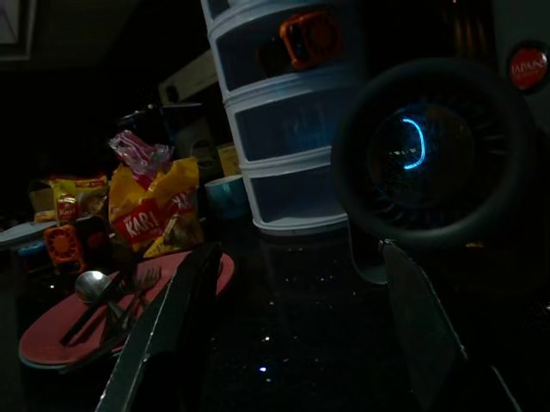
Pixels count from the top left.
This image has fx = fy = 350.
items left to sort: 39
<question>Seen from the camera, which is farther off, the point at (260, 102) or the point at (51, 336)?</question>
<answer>The point at (260, 102).</answer>
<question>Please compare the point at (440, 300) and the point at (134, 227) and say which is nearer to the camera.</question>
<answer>The point at (440, 300).</answer>
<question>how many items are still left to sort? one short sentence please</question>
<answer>there are 39 items left to sort.</answer>
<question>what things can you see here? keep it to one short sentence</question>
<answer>i can see a plate with cutlery, snack packets, a stack of plastic drawers, some orange and black items, and a round black object.</answer>
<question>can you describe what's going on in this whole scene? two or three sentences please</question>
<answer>it's a dimly lit, dark shiny countertop seen from between two dark gripper fingers. a pinkish-red plate with cutlery sits on the left near some yellow and red snack packets, and a stack of pale plastic drawers stands behind. on the right there's a round black object with a glowing blue curve on it.</answer>
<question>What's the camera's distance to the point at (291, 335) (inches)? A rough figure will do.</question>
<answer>Approximately 10 in.</answer>
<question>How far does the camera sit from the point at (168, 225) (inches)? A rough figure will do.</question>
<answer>Approximately 22 in.</answer>
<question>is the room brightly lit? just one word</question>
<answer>no</answer>
